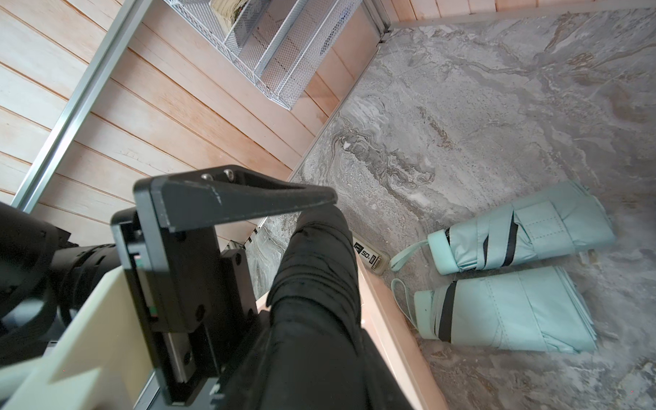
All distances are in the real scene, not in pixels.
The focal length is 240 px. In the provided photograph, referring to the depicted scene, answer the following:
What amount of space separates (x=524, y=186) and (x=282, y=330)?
37.4 centimetres

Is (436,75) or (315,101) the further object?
(315,101)

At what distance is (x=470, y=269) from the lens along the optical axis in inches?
12.88

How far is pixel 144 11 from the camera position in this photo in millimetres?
425

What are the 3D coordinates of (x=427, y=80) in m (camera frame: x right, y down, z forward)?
(0.197, -0.232, 0.493)

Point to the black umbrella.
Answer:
(312,288)

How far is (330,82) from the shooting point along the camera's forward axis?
658 millimetres

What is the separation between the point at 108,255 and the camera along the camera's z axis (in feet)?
0.417

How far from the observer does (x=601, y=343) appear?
0.242 metres

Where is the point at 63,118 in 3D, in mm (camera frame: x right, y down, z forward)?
(-490, -150, 421)

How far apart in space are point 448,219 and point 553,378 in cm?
18.7

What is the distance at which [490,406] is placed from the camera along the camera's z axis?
0.890 feet

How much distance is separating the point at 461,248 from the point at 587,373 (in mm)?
142

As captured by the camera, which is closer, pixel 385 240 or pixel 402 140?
pixel 385 240

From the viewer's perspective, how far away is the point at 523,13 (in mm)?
416

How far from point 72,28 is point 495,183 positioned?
0.745 m

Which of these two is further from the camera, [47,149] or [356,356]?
[47,149]

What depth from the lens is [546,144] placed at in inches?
12.90
